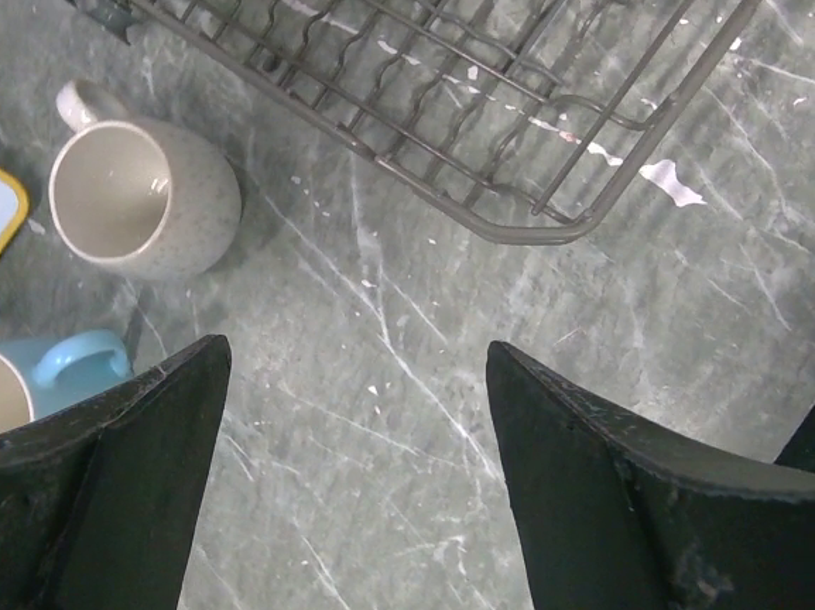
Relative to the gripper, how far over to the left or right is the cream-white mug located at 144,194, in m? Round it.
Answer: 0.15 to the left
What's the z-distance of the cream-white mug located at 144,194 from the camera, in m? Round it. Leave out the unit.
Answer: 0.37
